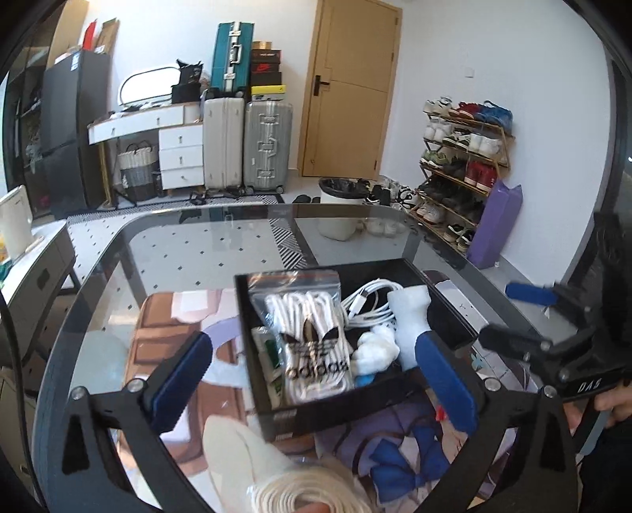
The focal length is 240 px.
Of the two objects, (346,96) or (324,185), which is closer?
(324,185)

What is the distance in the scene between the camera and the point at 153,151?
1418 mm

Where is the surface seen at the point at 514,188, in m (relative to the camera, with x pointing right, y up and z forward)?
(1.254, 0.466, 1.089)

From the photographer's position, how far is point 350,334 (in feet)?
0.80

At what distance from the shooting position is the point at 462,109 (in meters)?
1.15

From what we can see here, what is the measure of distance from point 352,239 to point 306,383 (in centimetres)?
34.3

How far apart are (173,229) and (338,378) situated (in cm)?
42.8

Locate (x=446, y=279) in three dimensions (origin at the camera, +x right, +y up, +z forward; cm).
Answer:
(21.8, -2.8, 36.0)

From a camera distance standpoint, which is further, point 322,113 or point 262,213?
point 322,113

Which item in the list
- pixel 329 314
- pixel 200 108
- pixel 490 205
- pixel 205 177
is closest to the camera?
pixel 329 314

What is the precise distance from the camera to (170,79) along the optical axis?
4.297 ft

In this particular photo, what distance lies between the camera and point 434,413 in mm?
174

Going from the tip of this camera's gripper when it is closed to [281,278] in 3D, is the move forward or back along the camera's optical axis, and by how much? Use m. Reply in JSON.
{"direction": "forward", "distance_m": 0.074}

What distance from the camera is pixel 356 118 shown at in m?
2.16

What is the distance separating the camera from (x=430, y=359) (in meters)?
0.09

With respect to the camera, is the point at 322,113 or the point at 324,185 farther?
the point at 322,113

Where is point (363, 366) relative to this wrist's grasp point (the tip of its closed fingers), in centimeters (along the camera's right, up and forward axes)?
(3.9, -4.8, 4.9)

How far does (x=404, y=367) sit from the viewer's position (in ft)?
0.63

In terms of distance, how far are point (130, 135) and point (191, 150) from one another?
736 millimetres

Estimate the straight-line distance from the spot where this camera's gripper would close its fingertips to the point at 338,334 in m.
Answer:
0.06

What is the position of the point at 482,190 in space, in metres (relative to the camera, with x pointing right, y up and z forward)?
(1.027, 0.440, 1.185)

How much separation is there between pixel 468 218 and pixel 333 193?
928mm

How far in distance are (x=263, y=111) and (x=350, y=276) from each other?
1700mm

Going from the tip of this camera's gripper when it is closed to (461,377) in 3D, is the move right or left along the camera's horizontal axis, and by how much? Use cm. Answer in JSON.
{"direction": "right", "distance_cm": 5.2}

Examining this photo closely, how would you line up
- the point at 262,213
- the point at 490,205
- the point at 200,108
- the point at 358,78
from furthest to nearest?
the point at 358,78, the point at 200,108, the point at 490,205, the point at 262,213

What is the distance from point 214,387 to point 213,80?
189.0 centimetres

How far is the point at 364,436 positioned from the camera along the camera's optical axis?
0.516 ft
